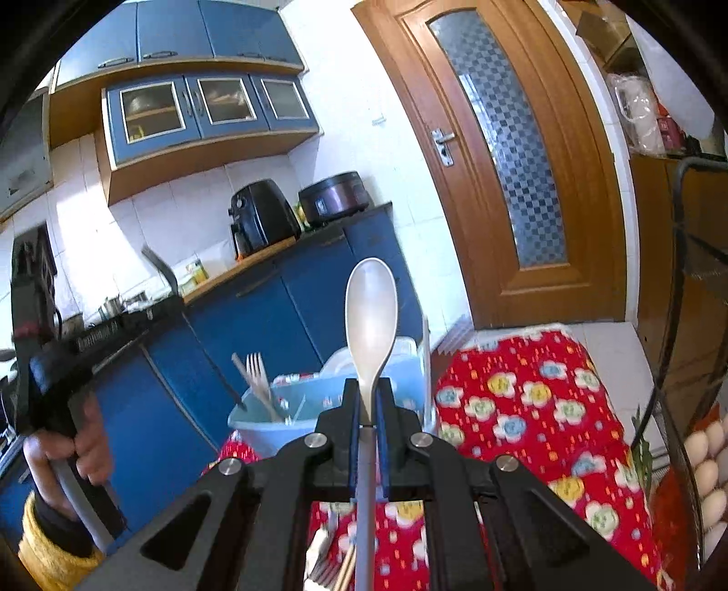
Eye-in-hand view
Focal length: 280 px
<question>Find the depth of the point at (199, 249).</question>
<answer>About 107.6 cm</answer>
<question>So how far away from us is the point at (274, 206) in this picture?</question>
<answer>About 101.9 cm</answer>
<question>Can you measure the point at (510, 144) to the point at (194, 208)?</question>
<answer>About 143.4 cm</answer>
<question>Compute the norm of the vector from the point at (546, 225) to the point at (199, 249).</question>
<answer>About 155.6 cm</answer>
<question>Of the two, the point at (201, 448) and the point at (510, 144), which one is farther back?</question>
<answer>The point at (510, 144)</answer>
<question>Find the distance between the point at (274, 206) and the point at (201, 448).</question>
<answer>About 90.7 cm</answer>
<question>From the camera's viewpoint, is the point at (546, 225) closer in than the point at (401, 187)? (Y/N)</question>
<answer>Y</answer>
